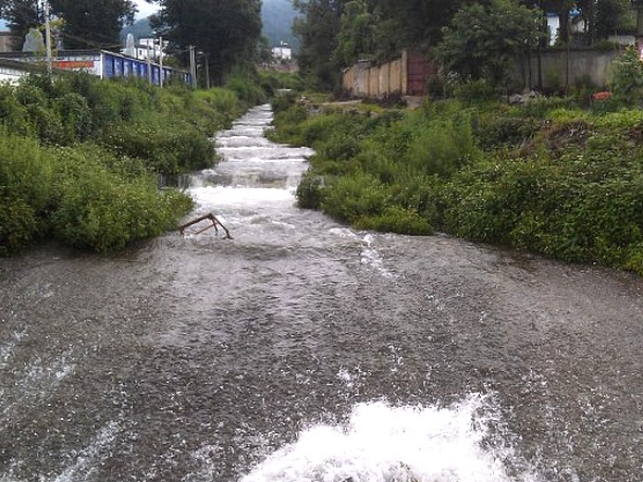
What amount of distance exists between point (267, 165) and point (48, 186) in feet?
27.9

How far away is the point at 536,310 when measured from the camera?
9.14 metres

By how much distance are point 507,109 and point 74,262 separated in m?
12.1

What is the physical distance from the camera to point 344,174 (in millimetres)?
17644

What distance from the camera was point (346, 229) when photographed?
13.5m

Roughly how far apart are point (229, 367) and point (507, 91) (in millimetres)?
16473

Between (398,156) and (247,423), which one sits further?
(398,156)

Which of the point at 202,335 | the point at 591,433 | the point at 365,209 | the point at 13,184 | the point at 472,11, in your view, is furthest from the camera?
the point at 472,11

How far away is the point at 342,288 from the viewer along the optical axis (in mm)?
10027

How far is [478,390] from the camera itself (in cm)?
741

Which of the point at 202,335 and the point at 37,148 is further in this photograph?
the point at 37,148

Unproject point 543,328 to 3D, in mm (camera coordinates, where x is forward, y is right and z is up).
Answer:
(8639, 2480, -974)

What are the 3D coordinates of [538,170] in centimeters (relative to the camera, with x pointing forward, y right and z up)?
(1236, 346, 113)

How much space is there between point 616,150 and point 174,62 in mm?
53329

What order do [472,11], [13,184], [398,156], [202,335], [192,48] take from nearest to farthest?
[202,335] < [13,184] < [398,156] < [472,11] < [192,48]

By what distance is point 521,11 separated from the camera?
21.7m

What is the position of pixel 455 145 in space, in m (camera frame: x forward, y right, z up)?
(15.54, 2.67, 1.91)

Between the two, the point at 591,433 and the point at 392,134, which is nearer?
the point at 591,433

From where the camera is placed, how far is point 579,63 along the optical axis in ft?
75.3

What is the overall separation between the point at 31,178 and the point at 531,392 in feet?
27.1

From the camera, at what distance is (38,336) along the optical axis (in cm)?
868

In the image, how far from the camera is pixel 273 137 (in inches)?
1159

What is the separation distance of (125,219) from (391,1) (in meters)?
17.7
